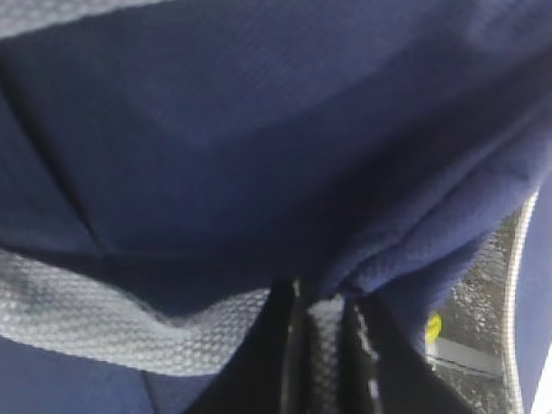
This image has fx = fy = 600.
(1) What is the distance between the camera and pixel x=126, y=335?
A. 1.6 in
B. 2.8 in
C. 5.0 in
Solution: C
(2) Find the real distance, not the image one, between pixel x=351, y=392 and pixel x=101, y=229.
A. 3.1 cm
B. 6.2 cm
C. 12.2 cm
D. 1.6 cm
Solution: B
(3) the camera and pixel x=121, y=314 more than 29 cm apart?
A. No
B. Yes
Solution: A
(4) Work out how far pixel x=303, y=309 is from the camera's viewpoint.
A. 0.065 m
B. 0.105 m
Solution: B
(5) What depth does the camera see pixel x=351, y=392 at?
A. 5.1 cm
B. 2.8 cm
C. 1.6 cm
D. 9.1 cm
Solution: D
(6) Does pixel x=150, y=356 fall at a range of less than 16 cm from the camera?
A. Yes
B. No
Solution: A
